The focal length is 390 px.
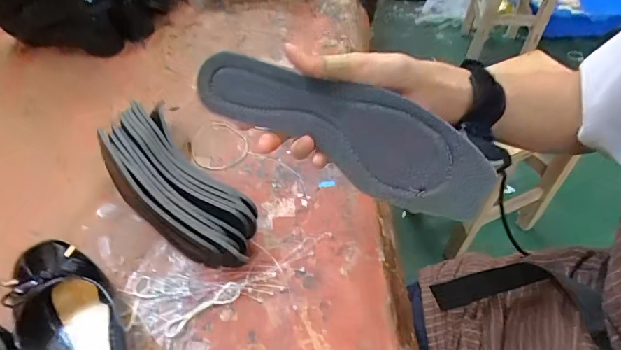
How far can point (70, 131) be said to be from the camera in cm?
57.3

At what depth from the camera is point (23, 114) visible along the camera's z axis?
62.3 cm

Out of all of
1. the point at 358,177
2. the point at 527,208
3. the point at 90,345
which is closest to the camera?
the point at 358,177

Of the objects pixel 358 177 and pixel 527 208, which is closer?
pixel 358 177

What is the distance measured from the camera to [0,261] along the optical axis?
44.3 centimetres

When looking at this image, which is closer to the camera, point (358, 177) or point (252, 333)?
point (358, 177)

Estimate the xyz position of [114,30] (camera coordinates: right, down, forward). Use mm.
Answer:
(-348, -256, 694)

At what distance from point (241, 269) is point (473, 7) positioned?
1522 millimetres

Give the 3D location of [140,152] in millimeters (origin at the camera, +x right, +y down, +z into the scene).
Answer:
(-189, -25, 434)

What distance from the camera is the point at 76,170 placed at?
52.7 centimetres

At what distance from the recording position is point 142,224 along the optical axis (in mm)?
470

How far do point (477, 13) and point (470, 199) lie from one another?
1.522m

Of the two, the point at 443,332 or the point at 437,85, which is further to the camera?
the point at 443,332

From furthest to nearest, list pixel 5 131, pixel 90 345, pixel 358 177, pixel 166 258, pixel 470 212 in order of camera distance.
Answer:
pixel 5 131, pixel 166 258, pixel 90 345, pixel 358 177, pixel 470 212

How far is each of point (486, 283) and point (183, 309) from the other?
32.3cm

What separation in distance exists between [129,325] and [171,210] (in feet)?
0.398

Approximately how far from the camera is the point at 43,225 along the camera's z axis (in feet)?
1.558

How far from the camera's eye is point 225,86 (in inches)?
12.69

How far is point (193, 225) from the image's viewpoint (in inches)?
15.84

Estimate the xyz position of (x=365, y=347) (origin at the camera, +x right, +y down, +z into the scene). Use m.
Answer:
(0.052, 0.164, 0.372)

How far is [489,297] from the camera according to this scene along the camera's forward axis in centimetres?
43.2

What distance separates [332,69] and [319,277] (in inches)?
8.92

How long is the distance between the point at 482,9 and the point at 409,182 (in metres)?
1.514
